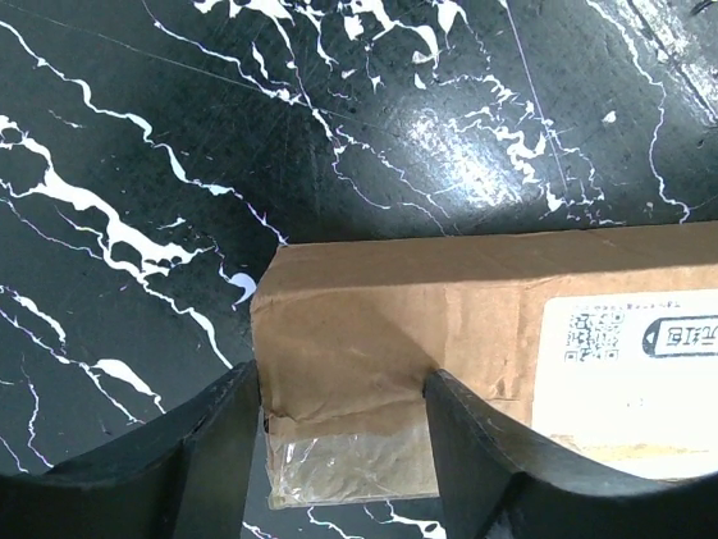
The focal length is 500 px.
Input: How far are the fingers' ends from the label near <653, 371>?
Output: roughly 9.1 centimetres
